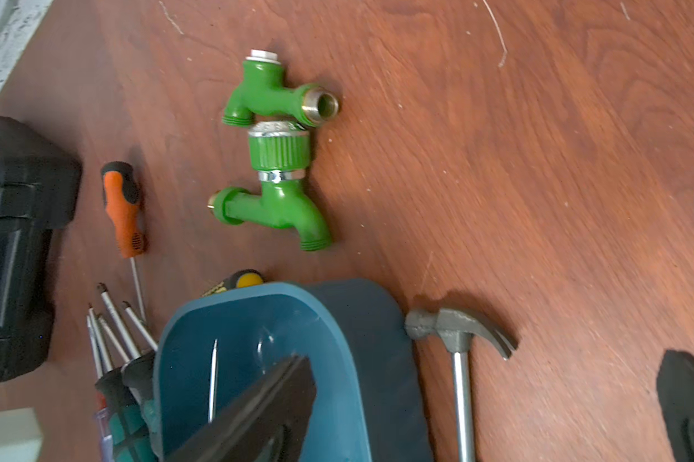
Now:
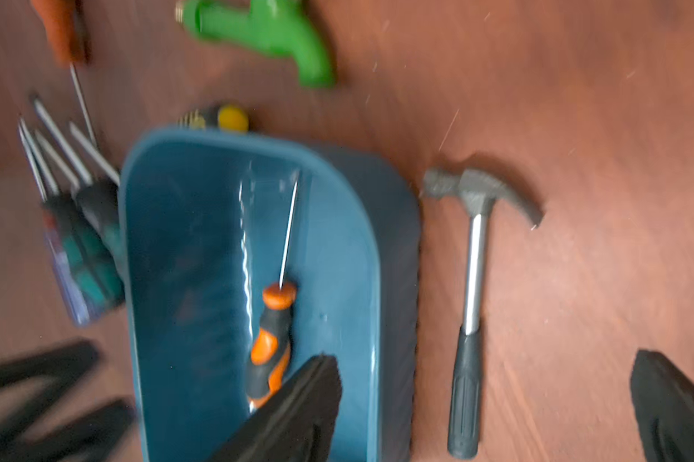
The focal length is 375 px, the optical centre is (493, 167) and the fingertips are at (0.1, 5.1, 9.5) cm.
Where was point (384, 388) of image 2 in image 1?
out of view
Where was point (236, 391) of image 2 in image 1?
out of view
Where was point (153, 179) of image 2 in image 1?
[185, 343]
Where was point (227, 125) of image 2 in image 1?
[243, 286]
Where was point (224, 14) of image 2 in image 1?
[243, 202]
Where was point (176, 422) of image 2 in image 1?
out of view
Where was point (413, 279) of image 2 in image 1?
[418, 416]
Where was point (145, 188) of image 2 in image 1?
[176, 352]
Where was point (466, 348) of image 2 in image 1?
out of view
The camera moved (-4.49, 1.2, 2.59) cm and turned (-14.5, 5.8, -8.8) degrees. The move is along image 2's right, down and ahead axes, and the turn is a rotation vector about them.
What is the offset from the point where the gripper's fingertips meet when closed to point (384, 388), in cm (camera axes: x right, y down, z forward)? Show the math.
In image 1: out of view, so can't triangulate
Depth ~ 17.5 cm
Right of the camera ~ -5.1 cm
Down from the camera ~ 9.7 cm
Offset = (right, down, depth) - fingertips = (-5.1, 9.7, 17.5) - (0.1, 5.1, 9.5) = (-5.2, 4.6, 8.0) cm
Between the fingers? no
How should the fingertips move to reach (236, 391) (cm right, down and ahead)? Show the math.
In image 1: out of view, so can't triangulate
Depth ~ 25.4 cm
Right of the camera ~ -17.4 cm
Down from the camera ~ 14.2 cm
Offset = (right, down, depth) - fingertips = (-17.4, 14.2, 25.4) - (0.1, 5.1, 9.5) = (-17.5, 9.1, 15.9) cm
Between the fingers? no
